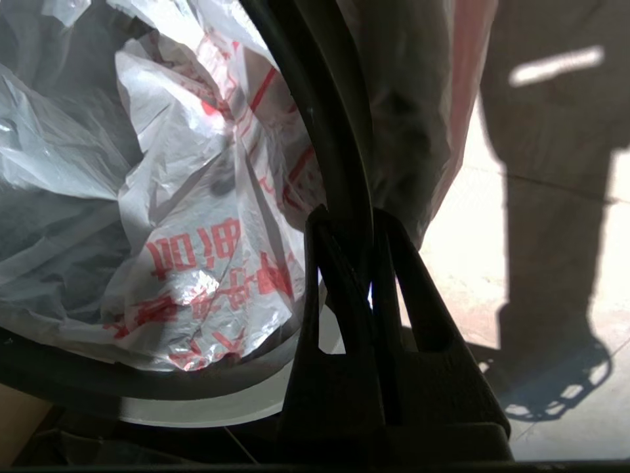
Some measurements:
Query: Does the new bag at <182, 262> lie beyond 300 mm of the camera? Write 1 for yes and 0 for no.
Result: 0
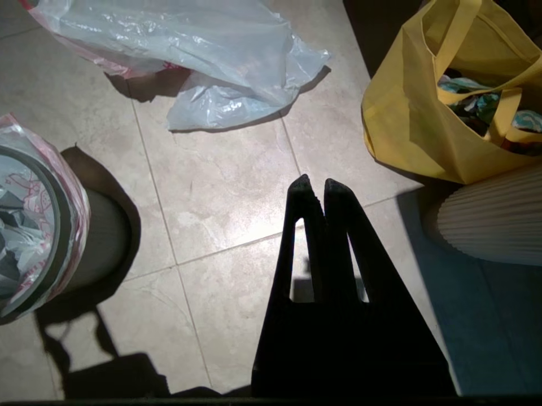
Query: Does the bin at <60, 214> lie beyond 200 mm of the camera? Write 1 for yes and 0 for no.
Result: 1
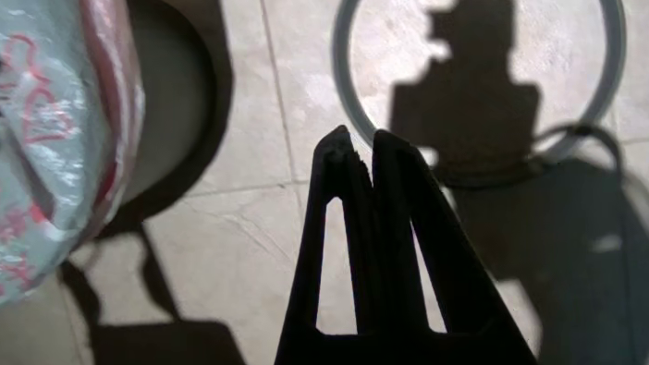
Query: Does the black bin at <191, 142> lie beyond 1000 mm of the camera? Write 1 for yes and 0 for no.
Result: 0
